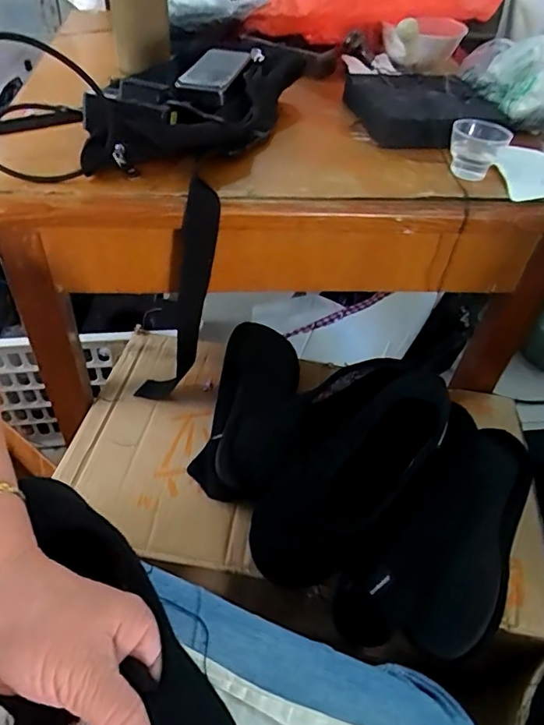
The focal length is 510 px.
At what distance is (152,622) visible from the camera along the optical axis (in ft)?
0.89

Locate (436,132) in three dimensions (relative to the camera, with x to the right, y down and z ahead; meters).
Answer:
(0.170, -0.238, 0.528)

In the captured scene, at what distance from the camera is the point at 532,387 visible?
114.3cm

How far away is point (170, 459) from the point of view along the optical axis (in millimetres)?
588

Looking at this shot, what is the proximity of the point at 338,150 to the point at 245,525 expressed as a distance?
1.335 feet

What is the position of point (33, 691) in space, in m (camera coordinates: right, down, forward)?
(-0.107, 0.147, 0.228)

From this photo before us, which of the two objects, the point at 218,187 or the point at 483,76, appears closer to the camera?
the point at 218,187

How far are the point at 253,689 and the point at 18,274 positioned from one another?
1.380ft

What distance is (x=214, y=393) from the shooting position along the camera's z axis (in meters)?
0.64

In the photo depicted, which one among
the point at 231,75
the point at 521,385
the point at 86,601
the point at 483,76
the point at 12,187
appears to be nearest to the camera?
the point at 86,601

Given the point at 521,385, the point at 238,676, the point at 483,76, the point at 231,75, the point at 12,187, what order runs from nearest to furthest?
the point at 238,676 < the point at 12,187 < the point at 231,75 < the point at 483,76 < the point at 521,385

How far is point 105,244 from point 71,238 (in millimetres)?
31

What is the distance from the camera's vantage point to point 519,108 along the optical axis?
59.1 centimetres

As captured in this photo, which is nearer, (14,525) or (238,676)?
(14,525)

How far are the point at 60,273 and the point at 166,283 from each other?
0.339ft

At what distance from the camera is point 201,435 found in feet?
2.01

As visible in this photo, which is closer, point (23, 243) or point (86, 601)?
point (86, 601)

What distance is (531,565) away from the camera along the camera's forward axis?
0.53 m

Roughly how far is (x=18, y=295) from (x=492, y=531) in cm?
53.3

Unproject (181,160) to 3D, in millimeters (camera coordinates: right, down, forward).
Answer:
(-83, -185, 470)

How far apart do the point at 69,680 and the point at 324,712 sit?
0.15 metres

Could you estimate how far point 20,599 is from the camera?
23.6 cm

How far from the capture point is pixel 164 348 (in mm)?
713
